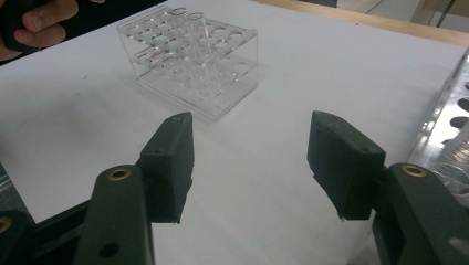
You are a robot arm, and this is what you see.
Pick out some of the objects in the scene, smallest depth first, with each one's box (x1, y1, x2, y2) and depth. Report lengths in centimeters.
- glass test tube: [431, 124, 469, 209]; 12.7 cm
- clear plastic test tube rack: [117, 6, 258, 120]; 22.4 cm
- glass test tube: [166, 8, 190, 87]; 25.0 cm

